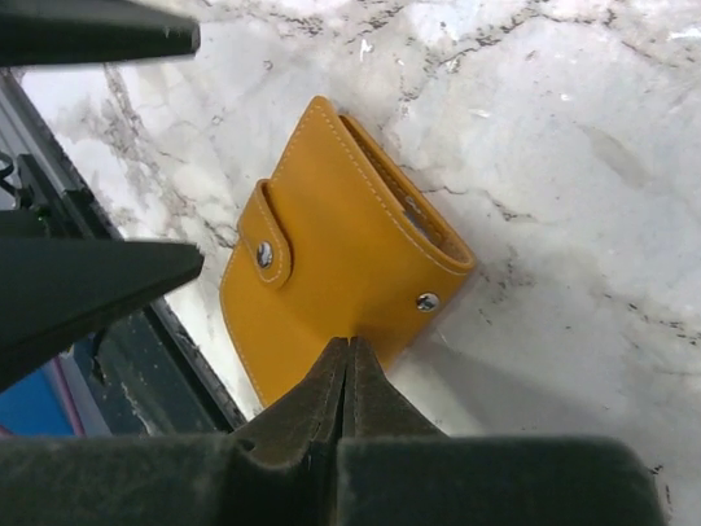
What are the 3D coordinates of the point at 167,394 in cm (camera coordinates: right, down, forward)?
(-11.0, 8.0, 30.9)

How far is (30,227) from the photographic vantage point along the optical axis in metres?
0.39

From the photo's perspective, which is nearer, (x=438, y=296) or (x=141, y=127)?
(x=438, y=296)

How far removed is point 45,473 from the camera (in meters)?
0.03

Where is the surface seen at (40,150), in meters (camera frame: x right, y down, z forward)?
(-0.259, -0.093, 0.436)

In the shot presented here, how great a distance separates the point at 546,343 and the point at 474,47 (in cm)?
8.1

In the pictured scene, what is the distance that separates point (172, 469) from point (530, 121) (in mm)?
121

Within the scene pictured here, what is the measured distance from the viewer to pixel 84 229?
1.237ft

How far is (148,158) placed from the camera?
11.37 inches

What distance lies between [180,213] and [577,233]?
20.6cm

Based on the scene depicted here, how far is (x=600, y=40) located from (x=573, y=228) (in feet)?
0.14

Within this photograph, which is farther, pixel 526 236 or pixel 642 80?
pixel 526 236

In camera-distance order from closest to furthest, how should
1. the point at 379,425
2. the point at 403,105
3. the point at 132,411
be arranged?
1. the point at 379,425
2. the point at 403,105
3. the point at 132,411

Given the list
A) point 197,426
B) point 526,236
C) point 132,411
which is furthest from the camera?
point 132,411

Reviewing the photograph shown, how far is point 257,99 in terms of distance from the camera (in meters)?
0.21

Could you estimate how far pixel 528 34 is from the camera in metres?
0.13

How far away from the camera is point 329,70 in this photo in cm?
17.8

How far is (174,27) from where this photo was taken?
0.12 meters

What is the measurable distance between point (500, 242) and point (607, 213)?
0.03 metres

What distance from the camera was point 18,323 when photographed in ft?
0.42

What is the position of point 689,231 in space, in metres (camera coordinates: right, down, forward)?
(0.072, -0.007, 0.105)

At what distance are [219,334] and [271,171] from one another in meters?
0.09
